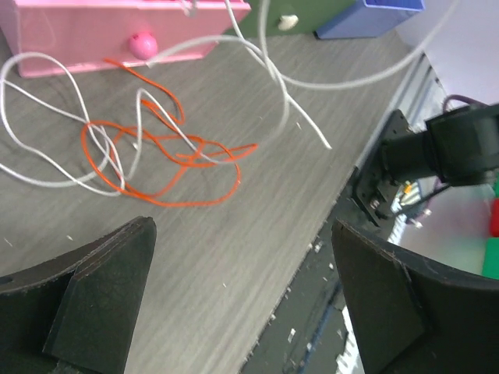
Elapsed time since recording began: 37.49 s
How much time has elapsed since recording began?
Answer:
37.49 seconds have elapsed since recording began.
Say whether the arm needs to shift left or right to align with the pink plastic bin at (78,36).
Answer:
Horizontally, the pink plastic bin at (78,36) is offset from the gripper to the left.
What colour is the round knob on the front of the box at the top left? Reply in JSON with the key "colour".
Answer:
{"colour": "pink"}
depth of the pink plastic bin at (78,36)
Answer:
The depth of the pink plastic bin at (78,36) is 181 mm.
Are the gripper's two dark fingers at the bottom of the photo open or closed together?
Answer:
The gripper's fingers are open, with a wide gap between them.
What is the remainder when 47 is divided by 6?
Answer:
Five
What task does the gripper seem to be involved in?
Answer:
Handling cords or strings
